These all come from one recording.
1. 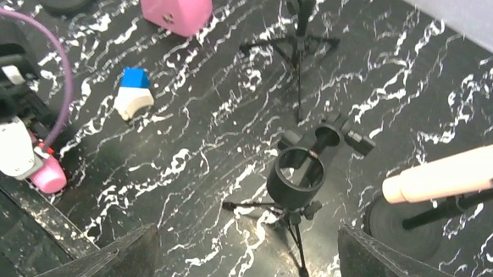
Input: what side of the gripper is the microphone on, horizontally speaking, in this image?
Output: Right
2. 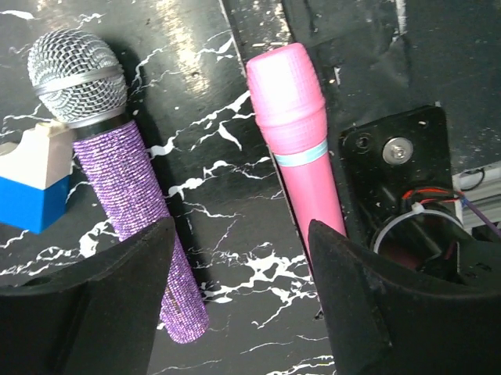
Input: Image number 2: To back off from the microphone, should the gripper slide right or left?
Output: Right
